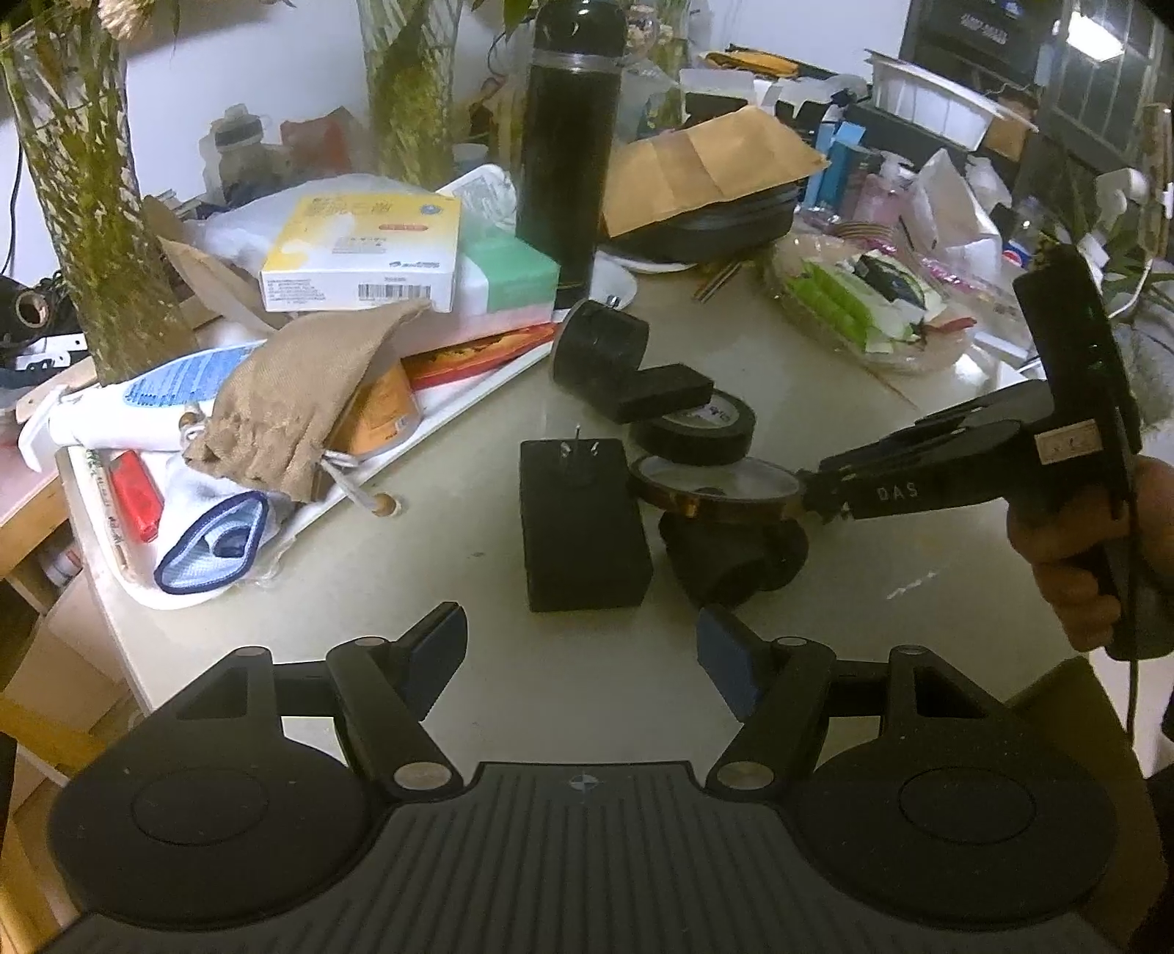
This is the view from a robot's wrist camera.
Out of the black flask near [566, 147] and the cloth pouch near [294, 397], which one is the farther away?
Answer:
the black flask
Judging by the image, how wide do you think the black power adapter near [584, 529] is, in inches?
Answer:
2.1 in
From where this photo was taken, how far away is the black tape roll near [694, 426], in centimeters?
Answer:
29.0 cm
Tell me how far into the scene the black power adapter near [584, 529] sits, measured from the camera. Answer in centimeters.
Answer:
24.1 cm
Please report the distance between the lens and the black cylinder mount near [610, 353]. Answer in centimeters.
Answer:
30.3 cm
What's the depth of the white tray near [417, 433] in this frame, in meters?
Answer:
0.280 m
